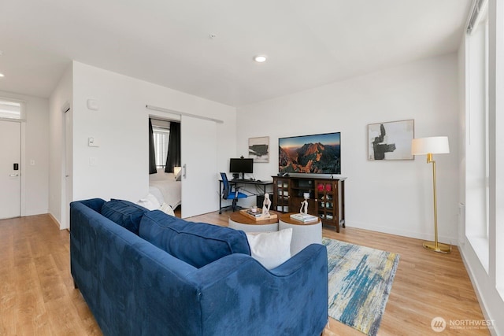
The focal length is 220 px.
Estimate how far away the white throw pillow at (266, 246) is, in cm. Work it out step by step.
Endpoints: (245, 234), (292, 234)
Real size ≈ 24.3 cm
Apparent size = 292 - 245 = 47 px
Distance = focal length × real size / apparent size = 220 × 24.3 / 47 = 113.7 cm
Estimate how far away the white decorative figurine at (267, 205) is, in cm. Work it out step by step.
Endpoints: (268, 193), (265, 215)
Real size ≈ 28.0 cm
Apparent size = √((268 - 265)² + (215 - 193)²) = 22 px
Distance = focal length × real size / apparent size = 220 × 28.0 / 22 = 280.0 cm
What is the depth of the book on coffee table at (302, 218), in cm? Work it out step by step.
Endpoints: (290, 216), (318, 219)
Real size ≈ 33.4 cm
Apparent size = √((318 - 290)² + (219 - 216)²) = 28 px
Distance = focal length × real size / apparent size = 220 × 33.4 / 28 = 262.4 cm
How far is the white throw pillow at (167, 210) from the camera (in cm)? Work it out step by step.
Endpoints: (159, 207), (175, 215)
Real size ≈ 18.5 cm
Apparent size = √((175 - 159)² + (215 - 207)²) = 18 px
Distance = focal length × real size / apparent size = 220 × 18.5 / 18 = 226.1 cm
